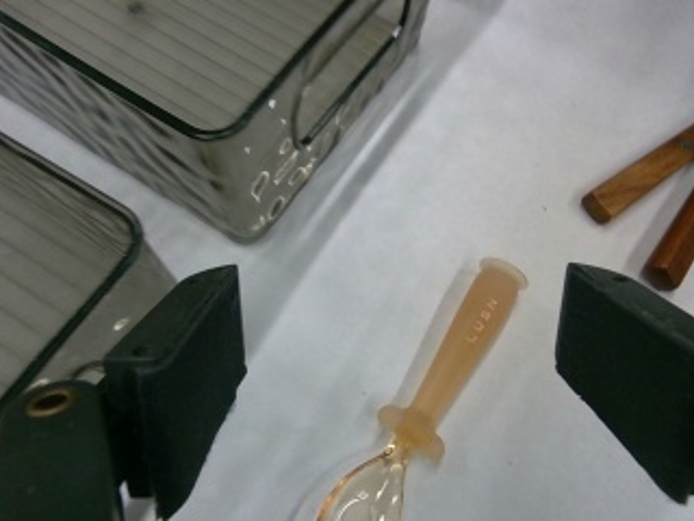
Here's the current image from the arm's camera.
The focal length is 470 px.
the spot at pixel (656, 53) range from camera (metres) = 0.259
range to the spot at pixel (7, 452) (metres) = 0.056
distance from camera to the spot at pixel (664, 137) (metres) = 0.236
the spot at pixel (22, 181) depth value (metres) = 0.159
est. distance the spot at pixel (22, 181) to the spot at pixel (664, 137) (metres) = 0.285
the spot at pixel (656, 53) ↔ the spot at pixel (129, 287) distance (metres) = 0.296
